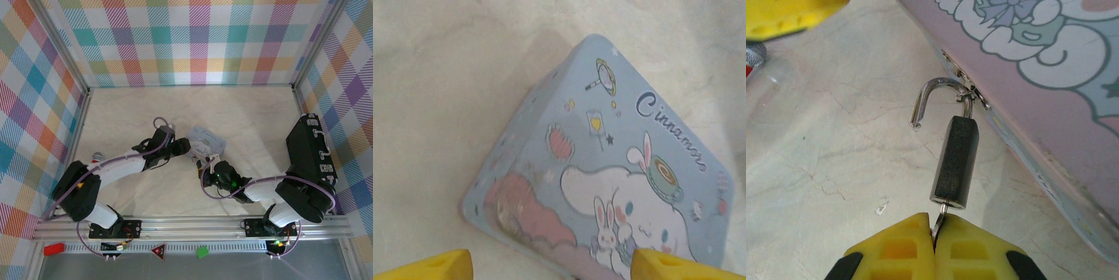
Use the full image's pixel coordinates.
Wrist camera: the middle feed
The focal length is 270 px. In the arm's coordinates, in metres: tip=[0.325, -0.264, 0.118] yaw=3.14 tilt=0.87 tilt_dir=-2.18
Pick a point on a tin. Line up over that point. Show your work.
Tin: at (607, 155)
Spot straight below the gripper: (467, 246)
Offset right in the picture ≈ 0.050 m
Offset up in the picture ≈ 0.050 m
Picture right, in the arm's axes = (cos(yaw), sin(yaw)) = (cos(3.14), sin(3.14)) = (-1.000, 0.002)
Picture up, in the arm's axes = (-sin(yaw), cos(yaw)) = (-0.002, -1.000)
Move = offset right * picture right + offset up * picture up = 0.050 * (-1.000, 0.002) + 0.050 * (-0.002, -1.000) = (-0.050, -0.050) m
Target = tip + move = (0.325, -0.264) + (-0.050, -0.050) = (0.275, -0.314) m
Distance to move = sqrt((-0.050)^2 + (-0.050)^2) = 0.071 m
Lined up before moving (within 0.02 m)? 0.071 >= 0.02, so no
